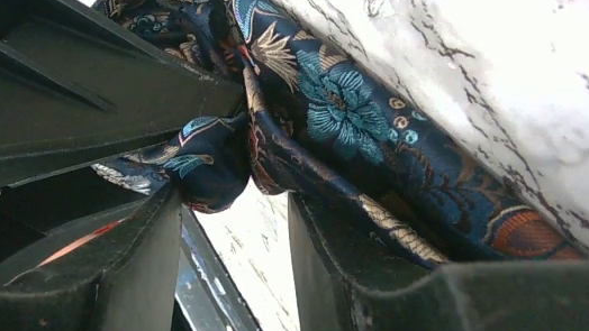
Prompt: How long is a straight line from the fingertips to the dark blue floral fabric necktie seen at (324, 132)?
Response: 5.0 centimeters

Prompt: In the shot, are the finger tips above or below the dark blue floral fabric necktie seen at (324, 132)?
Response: below

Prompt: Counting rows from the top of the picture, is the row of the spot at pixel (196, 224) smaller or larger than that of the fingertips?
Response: larger

